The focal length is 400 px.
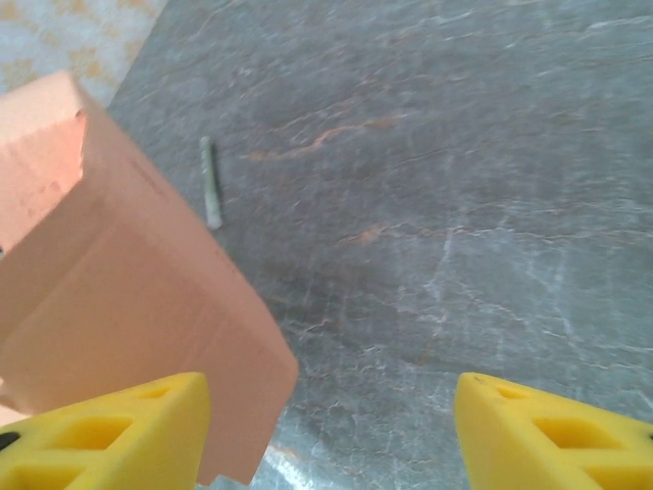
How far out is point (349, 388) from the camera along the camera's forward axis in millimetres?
275

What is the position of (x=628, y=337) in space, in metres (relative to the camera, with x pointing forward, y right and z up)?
(0.206, 0.155, -0.050)

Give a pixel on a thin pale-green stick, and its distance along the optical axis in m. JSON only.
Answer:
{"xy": [210, 184], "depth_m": 0.417}

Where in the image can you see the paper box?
[132, 306]

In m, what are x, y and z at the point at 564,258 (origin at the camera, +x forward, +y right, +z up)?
(0.233, 0.138, -0.010)

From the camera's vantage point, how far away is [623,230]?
0.731ft

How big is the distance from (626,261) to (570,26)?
0.174 metres

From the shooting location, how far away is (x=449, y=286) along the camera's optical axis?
263 millimetres

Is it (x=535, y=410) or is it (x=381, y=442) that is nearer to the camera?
(x=535, y=410)

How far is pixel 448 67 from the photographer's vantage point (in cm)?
32.0

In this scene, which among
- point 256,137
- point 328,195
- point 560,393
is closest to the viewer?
point 560,393

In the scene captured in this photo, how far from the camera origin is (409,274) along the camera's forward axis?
11.01 inches

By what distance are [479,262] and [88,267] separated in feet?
0.745

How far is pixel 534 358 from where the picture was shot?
225 millimetres

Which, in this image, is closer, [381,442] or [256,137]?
[381,442]

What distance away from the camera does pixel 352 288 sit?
11.78 inches

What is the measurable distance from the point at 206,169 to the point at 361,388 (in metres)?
0.282

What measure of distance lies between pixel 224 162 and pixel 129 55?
1.440 ft

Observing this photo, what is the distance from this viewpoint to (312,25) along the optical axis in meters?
0.429
